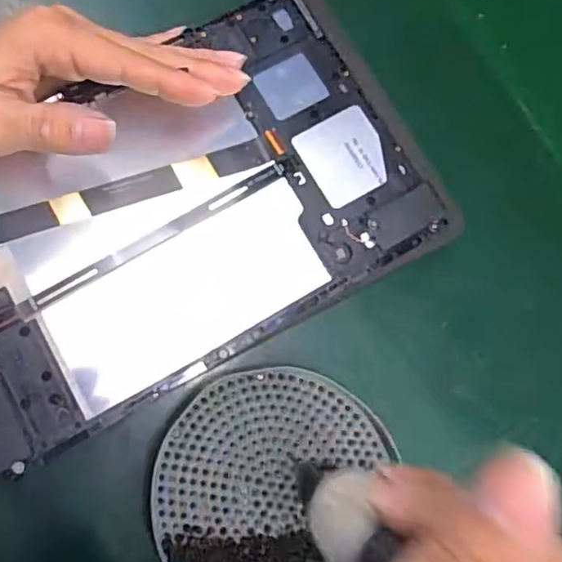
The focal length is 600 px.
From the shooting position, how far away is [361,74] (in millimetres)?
317

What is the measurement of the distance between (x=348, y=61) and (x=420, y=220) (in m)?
0.089

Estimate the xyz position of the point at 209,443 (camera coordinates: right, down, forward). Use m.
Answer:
(-0.036, 0.075, 0.297)

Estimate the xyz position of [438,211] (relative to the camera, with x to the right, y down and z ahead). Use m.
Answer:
(0.074, -0.036, 0.312)

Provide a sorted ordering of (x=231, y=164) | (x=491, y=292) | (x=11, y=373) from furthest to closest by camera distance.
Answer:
(x=491, y=292) → (x=231, y=164) → (x=11, y=373)

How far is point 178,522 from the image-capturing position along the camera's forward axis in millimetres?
289

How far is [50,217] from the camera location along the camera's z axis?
0.272 metres

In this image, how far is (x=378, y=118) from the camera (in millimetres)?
316

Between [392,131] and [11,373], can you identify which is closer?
[11,373]

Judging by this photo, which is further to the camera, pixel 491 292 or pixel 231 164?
pixel 491 292

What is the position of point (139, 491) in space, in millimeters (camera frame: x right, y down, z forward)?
(-67, 96, 288)

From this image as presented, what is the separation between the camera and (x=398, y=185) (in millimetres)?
314

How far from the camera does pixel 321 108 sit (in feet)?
1.016

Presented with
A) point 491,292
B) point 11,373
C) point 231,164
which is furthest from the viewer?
point 491,292

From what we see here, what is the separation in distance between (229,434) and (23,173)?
0.527ft

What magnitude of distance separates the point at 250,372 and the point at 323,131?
12.5 centimetres

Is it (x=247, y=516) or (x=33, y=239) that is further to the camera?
(x=247, y=516)

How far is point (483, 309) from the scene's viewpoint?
13.54 inches

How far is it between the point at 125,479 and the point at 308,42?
235 millimetres

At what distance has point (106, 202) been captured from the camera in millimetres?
279

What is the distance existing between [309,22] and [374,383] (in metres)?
0.186

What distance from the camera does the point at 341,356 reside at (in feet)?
1.048

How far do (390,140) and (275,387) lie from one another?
5.34 inches
